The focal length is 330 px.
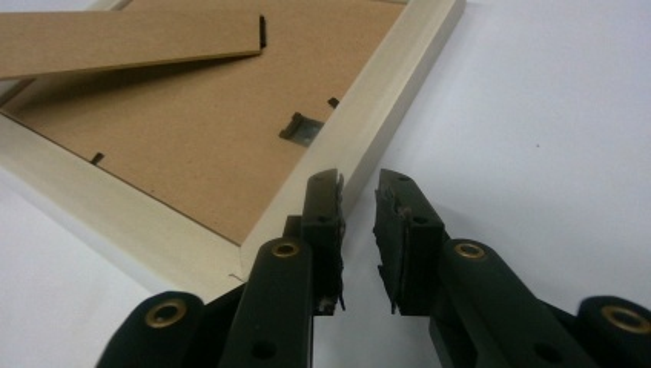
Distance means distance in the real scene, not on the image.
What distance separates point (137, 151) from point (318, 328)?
123 millimetres

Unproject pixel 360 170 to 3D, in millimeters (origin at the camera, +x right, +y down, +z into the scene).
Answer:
(12, -4, 118)

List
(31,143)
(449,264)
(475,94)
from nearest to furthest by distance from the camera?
(449,264), (475,94), (31,143)

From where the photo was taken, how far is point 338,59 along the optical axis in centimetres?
16.8

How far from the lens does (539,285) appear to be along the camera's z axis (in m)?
0.11

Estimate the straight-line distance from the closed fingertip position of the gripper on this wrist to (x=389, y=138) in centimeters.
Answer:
4.7

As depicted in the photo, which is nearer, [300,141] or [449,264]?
[449,264]

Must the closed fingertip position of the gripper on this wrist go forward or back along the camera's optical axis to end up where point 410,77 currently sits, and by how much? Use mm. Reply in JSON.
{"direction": "forward", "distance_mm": 29}

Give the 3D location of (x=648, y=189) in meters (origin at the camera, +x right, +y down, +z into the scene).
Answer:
(0.117, 0.002, 0.120)

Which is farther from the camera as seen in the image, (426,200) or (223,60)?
(223,60)

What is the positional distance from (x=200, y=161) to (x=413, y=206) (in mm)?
106

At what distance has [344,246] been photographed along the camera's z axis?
11.3cm

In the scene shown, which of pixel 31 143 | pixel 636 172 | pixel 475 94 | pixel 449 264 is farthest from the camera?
pixel 31 143

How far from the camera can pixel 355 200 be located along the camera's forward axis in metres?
0.12

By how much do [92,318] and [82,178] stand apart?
0.221ft

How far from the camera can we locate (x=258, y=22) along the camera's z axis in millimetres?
189

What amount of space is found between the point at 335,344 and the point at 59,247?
13.9cm

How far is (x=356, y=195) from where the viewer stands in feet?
0.41

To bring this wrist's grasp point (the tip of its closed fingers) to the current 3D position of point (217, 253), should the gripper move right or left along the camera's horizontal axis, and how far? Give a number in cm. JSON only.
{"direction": "left", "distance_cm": 4.4}

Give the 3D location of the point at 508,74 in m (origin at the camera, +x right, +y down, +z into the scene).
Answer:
(0.089, -0.053, 0.160)

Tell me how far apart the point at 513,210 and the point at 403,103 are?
62mm

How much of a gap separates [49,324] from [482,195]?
0.18 meters

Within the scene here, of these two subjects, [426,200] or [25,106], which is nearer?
[426,200]

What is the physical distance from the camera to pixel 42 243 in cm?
16.0

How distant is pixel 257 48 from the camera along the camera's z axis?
17.9 cm

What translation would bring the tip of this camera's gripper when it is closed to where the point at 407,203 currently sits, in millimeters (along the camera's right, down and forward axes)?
(11, -2, -31)

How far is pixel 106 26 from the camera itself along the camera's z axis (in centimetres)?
18.0
